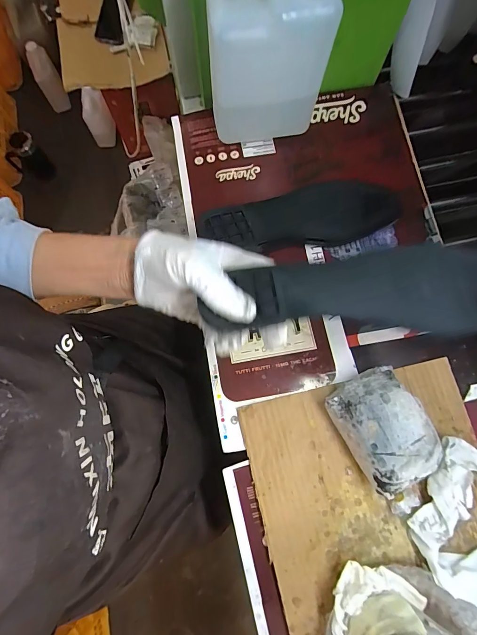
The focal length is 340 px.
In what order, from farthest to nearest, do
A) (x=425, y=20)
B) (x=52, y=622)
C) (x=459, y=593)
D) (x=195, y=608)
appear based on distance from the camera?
(x=195, y=608), (x=425, y=20), (x=459, y=593), (x=52, y=622)

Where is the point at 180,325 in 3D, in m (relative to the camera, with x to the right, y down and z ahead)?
(-0.090, 0.012, 0.538)

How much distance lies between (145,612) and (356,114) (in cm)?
141.2

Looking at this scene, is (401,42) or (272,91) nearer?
(272,91)

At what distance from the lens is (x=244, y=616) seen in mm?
1037

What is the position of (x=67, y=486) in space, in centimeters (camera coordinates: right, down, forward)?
(-9.9, 9.8, 19.9)

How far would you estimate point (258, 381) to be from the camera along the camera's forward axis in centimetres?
40.6

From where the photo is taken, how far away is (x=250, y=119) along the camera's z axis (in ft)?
1.43

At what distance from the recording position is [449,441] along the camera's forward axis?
0.36 metres

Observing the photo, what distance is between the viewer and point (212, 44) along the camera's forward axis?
35.4cm

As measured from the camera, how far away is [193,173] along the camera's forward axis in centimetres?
48.7

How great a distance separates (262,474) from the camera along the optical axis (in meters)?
0.38

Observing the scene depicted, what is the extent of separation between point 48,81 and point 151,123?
56.2cm

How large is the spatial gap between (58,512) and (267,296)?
0.617 feet

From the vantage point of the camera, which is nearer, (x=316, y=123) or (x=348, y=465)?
(x=348, y=465)

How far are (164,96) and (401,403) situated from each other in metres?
1.17

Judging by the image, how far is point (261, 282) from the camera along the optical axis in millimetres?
272

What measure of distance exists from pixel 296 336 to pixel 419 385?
0.15m

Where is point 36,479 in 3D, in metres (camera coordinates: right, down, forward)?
(-0.103, 0.083, 0.176)

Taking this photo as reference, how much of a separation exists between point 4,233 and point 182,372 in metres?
0.29

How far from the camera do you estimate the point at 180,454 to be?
408 mm

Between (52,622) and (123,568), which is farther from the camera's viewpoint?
(123,568)

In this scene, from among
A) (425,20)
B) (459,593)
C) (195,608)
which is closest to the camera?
(459,593)
